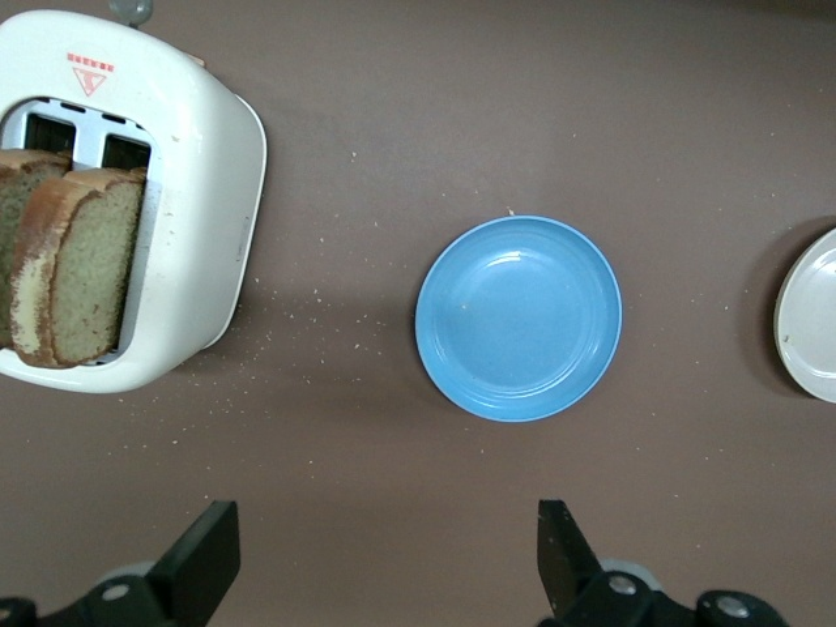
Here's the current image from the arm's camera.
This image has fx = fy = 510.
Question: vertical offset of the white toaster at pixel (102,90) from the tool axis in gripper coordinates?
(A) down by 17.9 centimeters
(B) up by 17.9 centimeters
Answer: B

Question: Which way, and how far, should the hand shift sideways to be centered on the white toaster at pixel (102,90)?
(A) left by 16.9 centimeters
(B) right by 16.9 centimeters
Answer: A

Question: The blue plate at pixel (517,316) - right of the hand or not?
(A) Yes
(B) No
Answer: A

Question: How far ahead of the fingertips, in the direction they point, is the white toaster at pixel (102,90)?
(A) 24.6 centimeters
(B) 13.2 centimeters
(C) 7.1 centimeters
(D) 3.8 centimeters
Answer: B

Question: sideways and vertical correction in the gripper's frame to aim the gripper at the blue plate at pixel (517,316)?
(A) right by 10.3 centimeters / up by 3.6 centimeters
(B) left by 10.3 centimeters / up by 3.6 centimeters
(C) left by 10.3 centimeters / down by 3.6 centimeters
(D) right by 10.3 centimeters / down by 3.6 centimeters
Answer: A

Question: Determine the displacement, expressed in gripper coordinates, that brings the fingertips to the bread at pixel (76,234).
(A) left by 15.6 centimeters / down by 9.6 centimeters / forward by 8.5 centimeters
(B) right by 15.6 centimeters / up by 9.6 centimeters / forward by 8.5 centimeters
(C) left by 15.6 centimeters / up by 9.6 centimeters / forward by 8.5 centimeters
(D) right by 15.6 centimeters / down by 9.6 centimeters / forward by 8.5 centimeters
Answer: C

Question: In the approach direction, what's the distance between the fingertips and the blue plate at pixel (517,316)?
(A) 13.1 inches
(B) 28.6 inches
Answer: A

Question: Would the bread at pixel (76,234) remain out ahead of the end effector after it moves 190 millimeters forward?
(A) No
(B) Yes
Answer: A

